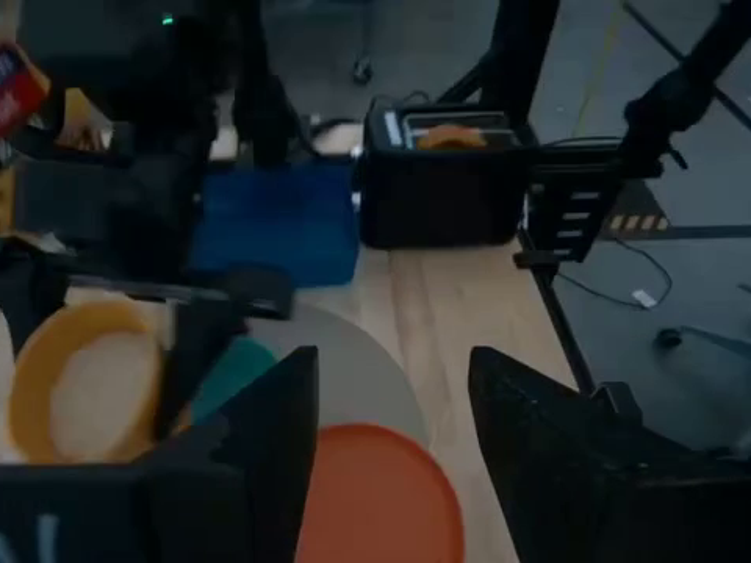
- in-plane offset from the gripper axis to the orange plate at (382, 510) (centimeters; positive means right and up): [1.3, -31.0]
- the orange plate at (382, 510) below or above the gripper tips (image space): below
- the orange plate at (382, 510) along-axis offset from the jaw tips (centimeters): 28.3
